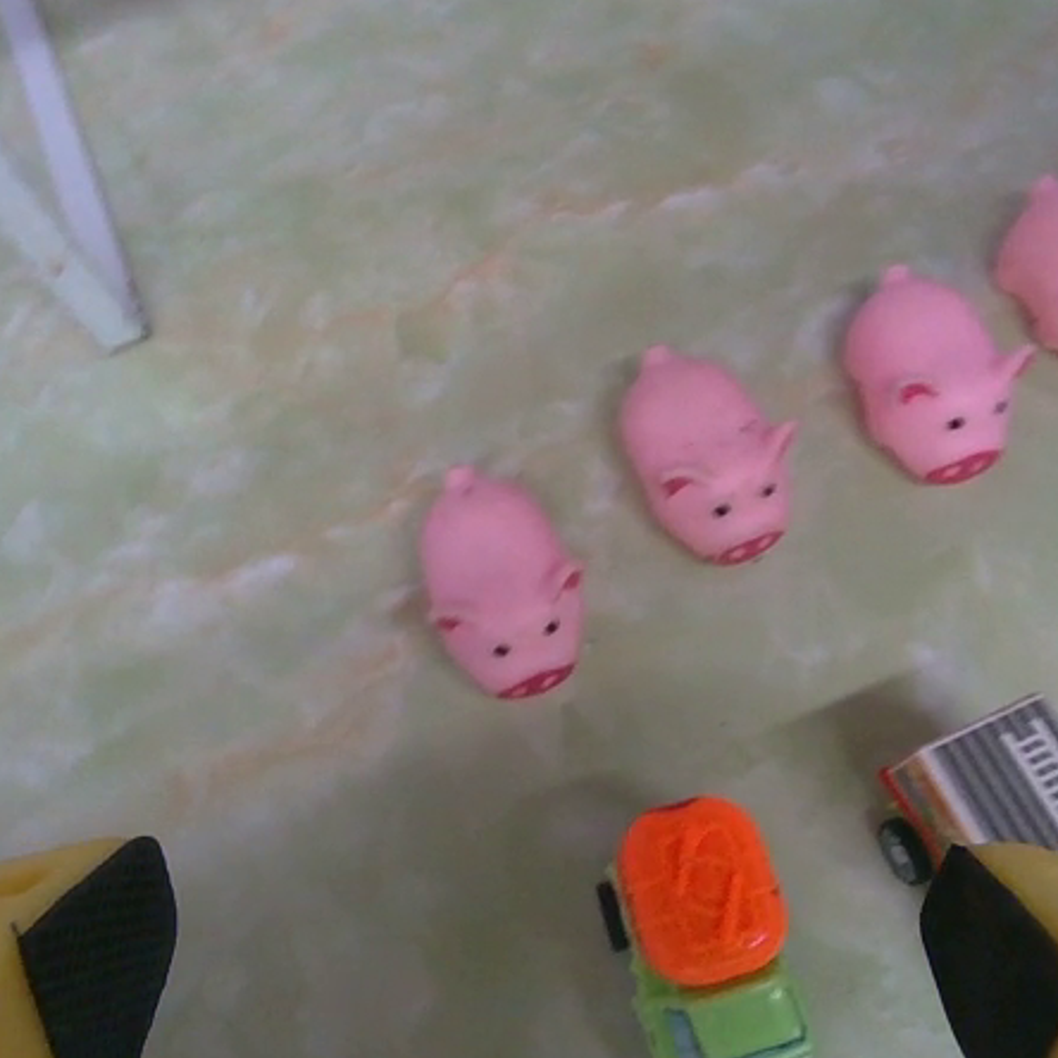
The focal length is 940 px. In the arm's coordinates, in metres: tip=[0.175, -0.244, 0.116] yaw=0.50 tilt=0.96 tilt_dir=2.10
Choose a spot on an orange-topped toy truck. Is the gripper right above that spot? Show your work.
Orange-topped toy truck: at (692, 899)
Going straight down, the gripper lands at: (574, 913)
Error right in the image: about 0.021 m
Error up in the image: about 0.000 m
Image right, in the arm's axes = (cos(yaw), sin(yaw)) = (cos(0.50), sin(0.50)) = (0.878, 0.479)
Image up, in the arm's axes = (-sin(yaw), cos(yaw)) = (-0.479, 0.878)
Move = error right * image right + error up * image up = 0.021 * (0.878, 0.479) + 0.000 * (-0.479, 0.878) = (0.018, 0.010) m
Goal = tip + move = (0.175, -0.244) + (0.018, 0.010) = (0.193, -0.234) m
Distance to move = sqrt(0.018^2 + 0.010^2) = 0.021 m
Lined up (within 0.02 m)? 0.021 >= 0.02, so no
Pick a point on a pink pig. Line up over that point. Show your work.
Pink pig: at (708, 458)
Going straight down, the gripper lands at: (574, 913)
Error right in the image: about 0.029 m
Error up in the image: about 0.088 m
Image right, in the arm's axes = (cos(yaw), sin(yaw)) = (cos(0.50), sin(0.50)) = (0.878, 0.479)
Image up, in the arm's axes = (-sin(yaw), cos(yaw)) = (-0.479, 0.878)
Move = error right * image right + error up * image up = 0.029 * (0.878, 0.479) + 0.088 * (-0.479, 0.878) = (-0.017, 0.091) m
Goal = tip + move = (0.175, -0.244) + (-0.017, 0.091) = (0.158, -0.153) m
Distance to move = sqrt((-0.017)^2 + 0.091^2) = 0.093 m
Lined up before moving (within 0.02 m)? 0.093 >= 0.02, so no
